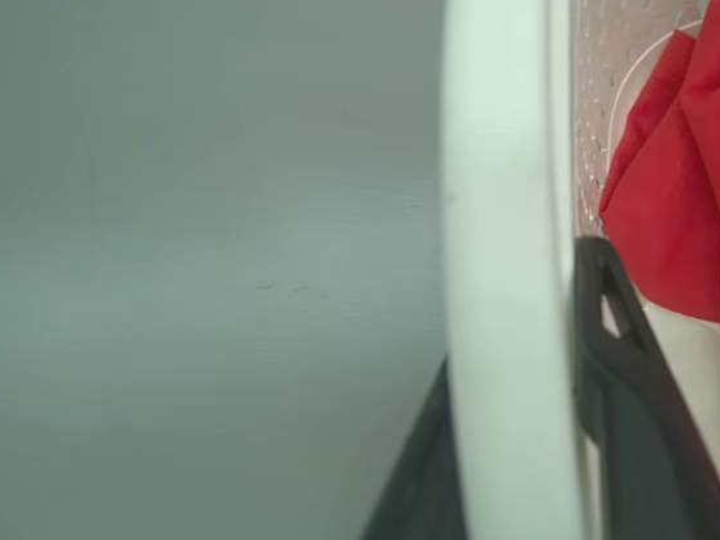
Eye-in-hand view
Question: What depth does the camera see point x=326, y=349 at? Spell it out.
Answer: fifteen inches

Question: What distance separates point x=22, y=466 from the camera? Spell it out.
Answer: sixteen inches

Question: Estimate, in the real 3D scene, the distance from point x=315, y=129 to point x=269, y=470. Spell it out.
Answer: eight inches

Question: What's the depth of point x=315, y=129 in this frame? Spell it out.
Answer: fifteen inches

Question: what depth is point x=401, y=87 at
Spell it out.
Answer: fifteen inches

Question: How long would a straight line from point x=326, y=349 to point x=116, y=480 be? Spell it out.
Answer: five inches

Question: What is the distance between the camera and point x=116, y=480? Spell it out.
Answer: fifteen inches

